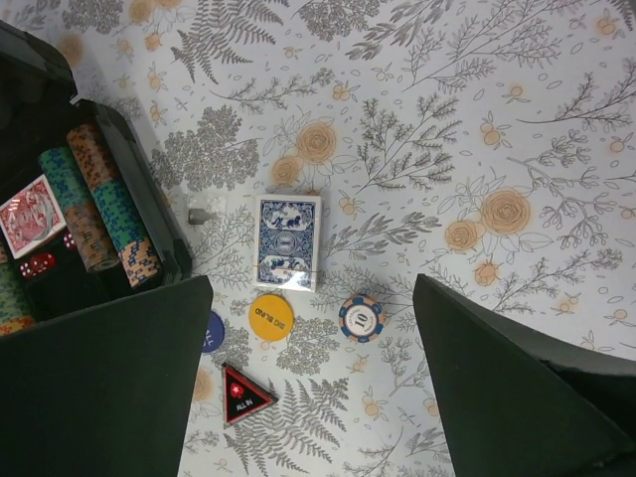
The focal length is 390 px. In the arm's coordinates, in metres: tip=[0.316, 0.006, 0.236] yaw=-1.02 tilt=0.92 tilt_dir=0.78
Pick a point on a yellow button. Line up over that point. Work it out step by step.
Yellow button: at (270, 312)
Where the gripper would land: (381, 258)
Offset right in the image ≈ -0.111 m
Offset up in the image ≈ -0.055 m
Image right, in the arm's axes = (cos(yaw), sin(yaw)) = (cos(-1.02), sin(-1.02)) = (0.523, -0.852)
Image up, in the arm's axes = (-sin(yaw), cos(yaw)) = (0.852, 0.523)
Move = offset right · image right + offset up · image up = -0.111 · (0.523, -0.852) + (-0.055) · (0.852, 0.523) = (-0.105, 0.066) m
Goal = tip + move = (0.316, 0.006) + (-0.105, 0.066) = (0.211, 0.072) m
Length of the move = √((-0.105)² + 0.066²) = 0.124 m
Lined up before moving (within 0.02 m)? 0.124 ≥ 0.02, so no
